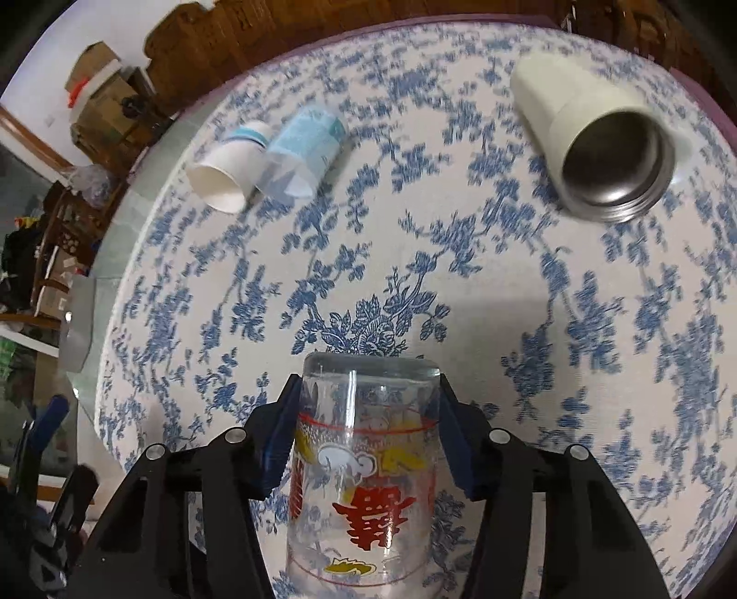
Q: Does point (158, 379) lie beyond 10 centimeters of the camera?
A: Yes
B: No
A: A
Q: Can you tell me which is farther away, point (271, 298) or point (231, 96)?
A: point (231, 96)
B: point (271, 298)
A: A
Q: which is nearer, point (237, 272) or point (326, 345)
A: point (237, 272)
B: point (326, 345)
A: B
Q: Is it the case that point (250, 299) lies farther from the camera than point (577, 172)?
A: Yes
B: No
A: A
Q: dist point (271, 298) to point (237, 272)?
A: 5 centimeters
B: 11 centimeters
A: A
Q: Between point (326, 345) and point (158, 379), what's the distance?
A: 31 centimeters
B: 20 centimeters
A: B
